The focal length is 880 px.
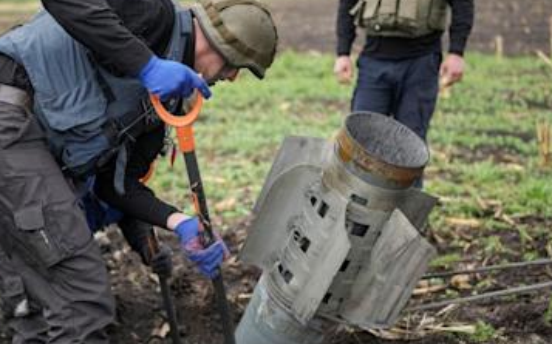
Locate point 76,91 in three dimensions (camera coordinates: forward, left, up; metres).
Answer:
(3.61, 0.82, 0.33)

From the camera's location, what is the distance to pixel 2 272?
4.65 meters

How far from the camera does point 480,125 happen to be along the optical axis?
11.3 meters

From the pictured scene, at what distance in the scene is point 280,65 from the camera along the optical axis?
18263 mm

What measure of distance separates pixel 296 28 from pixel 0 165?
2635 cm

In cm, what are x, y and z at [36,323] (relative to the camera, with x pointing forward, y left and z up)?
(479, 134, -84)

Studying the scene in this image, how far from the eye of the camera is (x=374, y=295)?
4227 millimetres

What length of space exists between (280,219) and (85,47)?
1461mm

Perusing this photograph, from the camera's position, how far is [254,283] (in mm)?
6020

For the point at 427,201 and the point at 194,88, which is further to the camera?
the point at 427,201

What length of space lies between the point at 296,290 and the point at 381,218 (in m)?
0.53

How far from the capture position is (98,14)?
11.2ft

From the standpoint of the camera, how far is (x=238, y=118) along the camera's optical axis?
12282 millimetres

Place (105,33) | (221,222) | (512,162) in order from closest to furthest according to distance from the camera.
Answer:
(105,33) → (221,222) → (512,162)

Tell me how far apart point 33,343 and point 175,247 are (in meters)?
2.19

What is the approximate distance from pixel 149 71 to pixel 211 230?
843 mm

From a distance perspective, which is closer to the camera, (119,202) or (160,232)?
(119,202)

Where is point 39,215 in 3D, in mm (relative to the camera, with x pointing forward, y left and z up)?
(3460, 947, -171)

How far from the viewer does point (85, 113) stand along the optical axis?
11.8 feet

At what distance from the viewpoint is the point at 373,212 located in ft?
13.7

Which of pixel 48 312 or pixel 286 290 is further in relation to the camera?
pixel 286 290

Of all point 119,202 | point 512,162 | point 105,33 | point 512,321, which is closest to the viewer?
point 105,33

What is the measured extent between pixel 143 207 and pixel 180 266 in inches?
91.1
